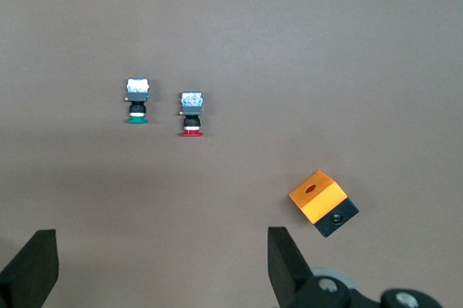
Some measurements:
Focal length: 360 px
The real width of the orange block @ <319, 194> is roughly 7 centimetres.
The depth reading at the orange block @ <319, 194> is 57 centimetres.
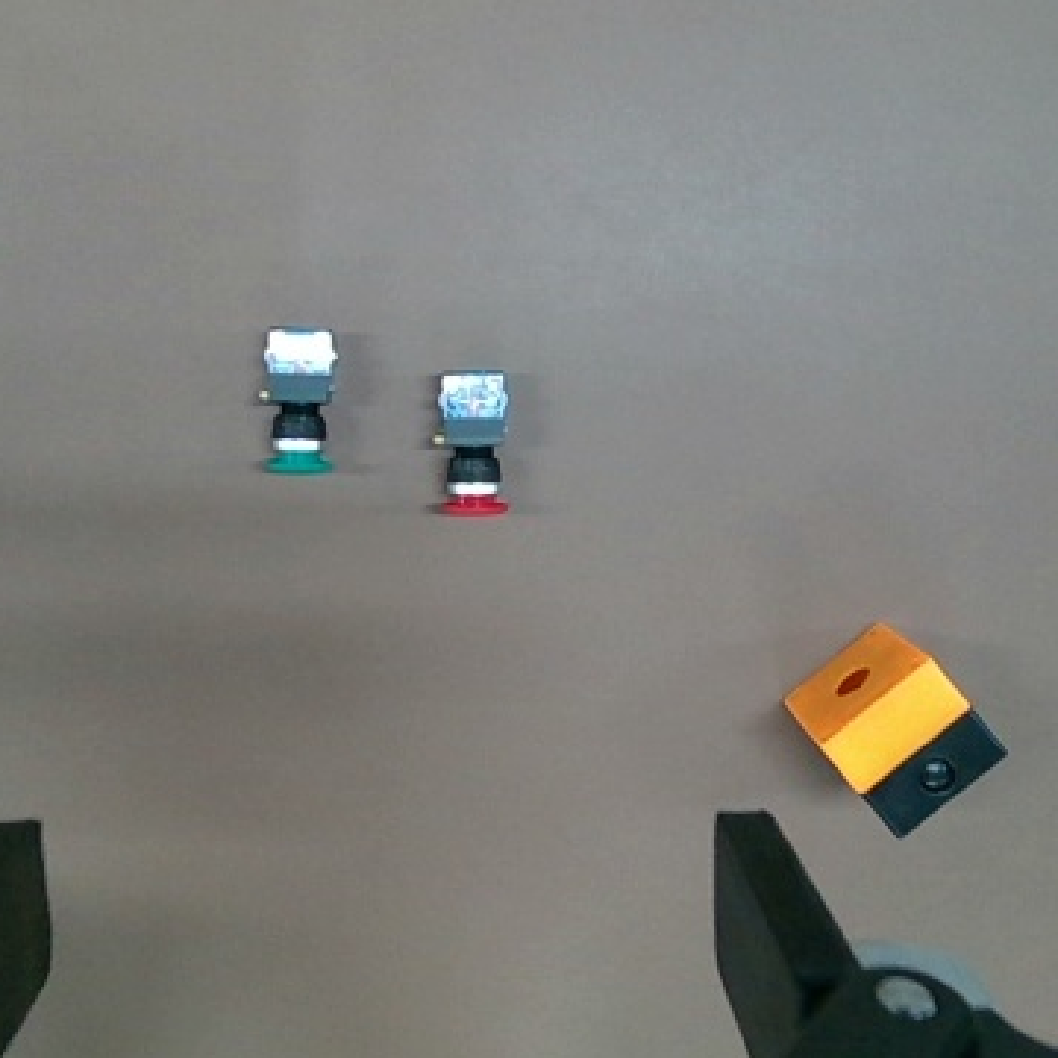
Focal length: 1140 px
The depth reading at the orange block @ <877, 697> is 57 centimetres.
